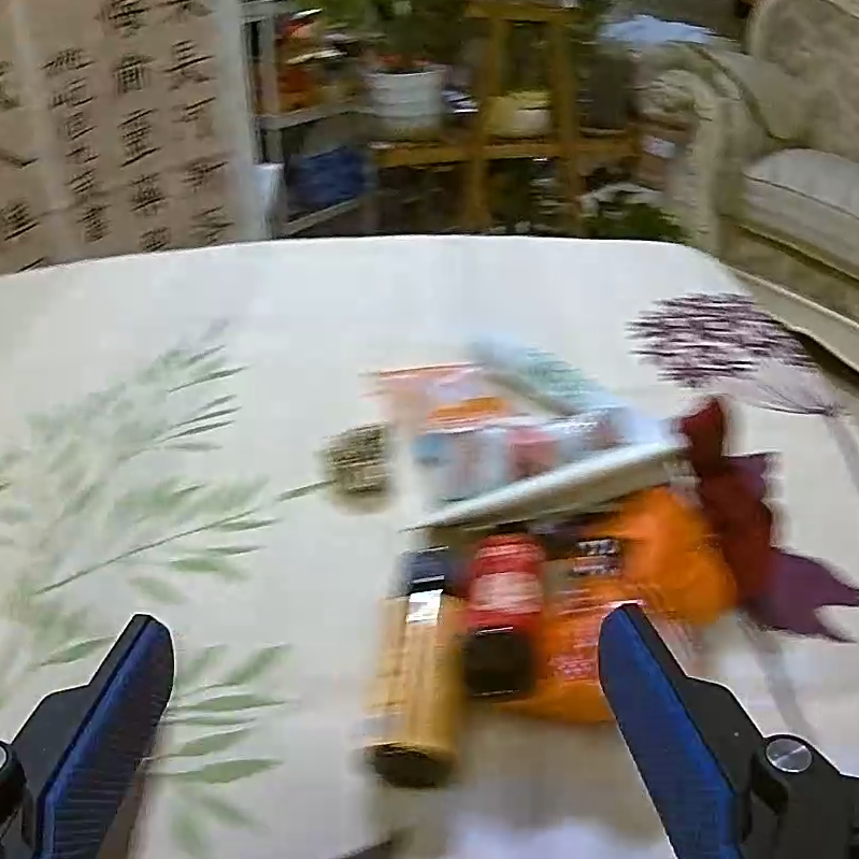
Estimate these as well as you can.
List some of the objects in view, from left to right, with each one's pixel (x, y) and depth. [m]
- yellow black bottle: [417, 697], 0.158 m
- orange snack bag: [420, 399], 0.293 m
- red bottle: [504, 591], 0.169 m
- orange snack bag: [659, 553], 0.156 m

